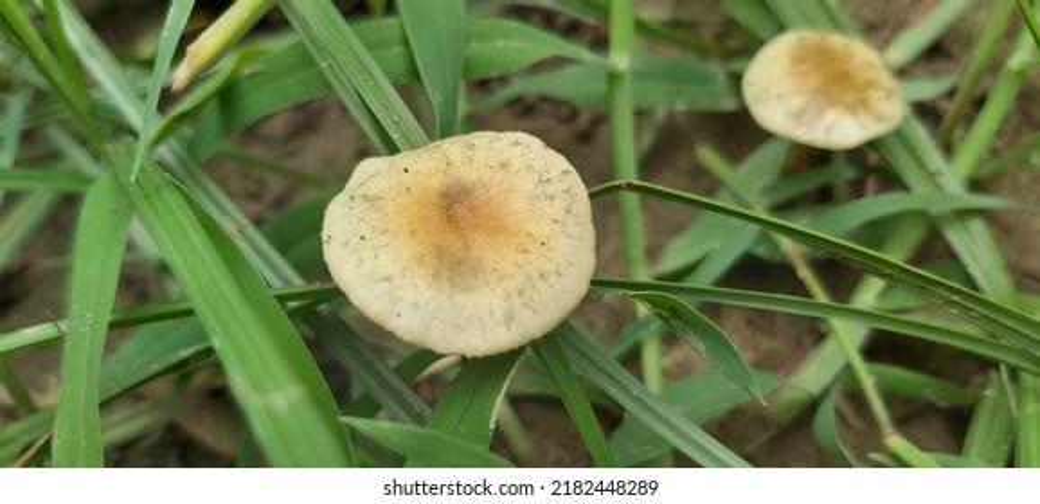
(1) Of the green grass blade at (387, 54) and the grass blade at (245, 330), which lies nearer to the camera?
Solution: Closer: the grass blade
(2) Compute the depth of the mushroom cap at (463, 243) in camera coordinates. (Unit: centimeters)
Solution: The mushroom cap at (463, 243) sits about 20.4 cm away.
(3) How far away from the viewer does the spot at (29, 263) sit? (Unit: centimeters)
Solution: 26.4 cm, roughly.
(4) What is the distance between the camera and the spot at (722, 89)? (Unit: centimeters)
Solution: The spot at (722, 89) sits about 26.7 cm away.
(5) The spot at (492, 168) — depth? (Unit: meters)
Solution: It's roughly 0.211 m from the lens.
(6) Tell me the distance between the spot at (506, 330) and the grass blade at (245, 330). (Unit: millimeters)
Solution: Looks like 32 mm.
